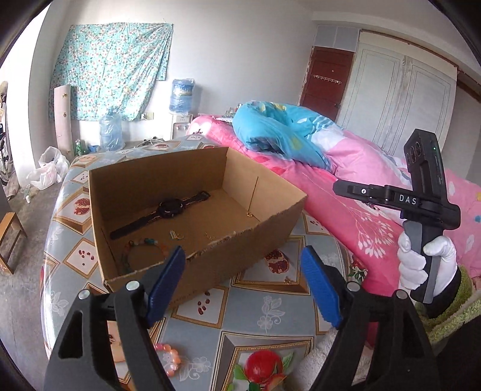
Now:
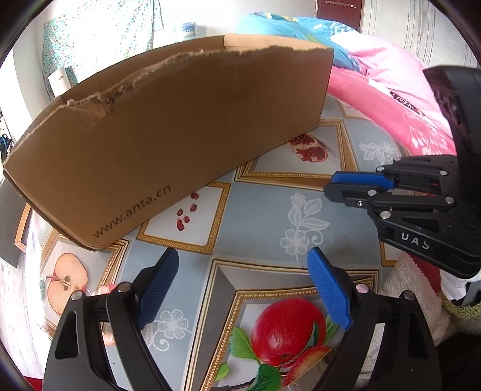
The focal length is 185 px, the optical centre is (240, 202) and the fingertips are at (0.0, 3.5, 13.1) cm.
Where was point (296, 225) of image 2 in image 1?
[266, 313]
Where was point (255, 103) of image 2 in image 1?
[252, 247]
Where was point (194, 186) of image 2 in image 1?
[207, 288]
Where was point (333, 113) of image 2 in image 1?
[298, 230]
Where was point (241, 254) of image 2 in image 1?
[236, 328]
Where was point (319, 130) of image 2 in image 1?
[286, 245]
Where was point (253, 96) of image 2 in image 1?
[252, 244]
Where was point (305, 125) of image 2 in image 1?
[277, 245]
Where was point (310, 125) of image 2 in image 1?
[280, 243]
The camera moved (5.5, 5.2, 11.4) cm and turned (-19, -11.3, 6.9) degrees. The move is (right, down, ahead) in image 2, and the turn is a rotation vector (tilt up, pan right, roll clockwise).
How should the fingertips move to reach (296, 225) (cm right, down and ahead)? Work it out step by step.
Match in image 1: (266, 313)
Lens distortion: too large to triangulate
Depth by eye ≈ 14.3 cm
Right of the camera ≈ 4.5 cm
Down from the camera ≈ 1.8 cm
From the fingertips = (right, down, depth) - fingertips = (4.5, 1.8, 14.3) - (0.0, 3.5, 13.1) = (4.5, -1.7, 1.2) cm
Would the fingertips close on that exact spot? no
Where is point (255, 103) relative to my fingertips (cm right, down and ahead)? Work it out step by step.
Match in image 1: (252, 247)
Lens distortion: too large to triangulate
Depth by eye ≈ 13.3 cm
Right of the camera ≈ 1.2 cm
Down from the camera ≈ -7.9 cm
From the fingertips = (right, down, depth) - fingertips = (1.2, -7.9, 13.3) - (0.0, 3.5, 13.1) = (1.2, -11.4, 0.2) cm
Would the fingertips close on that exact spot? no
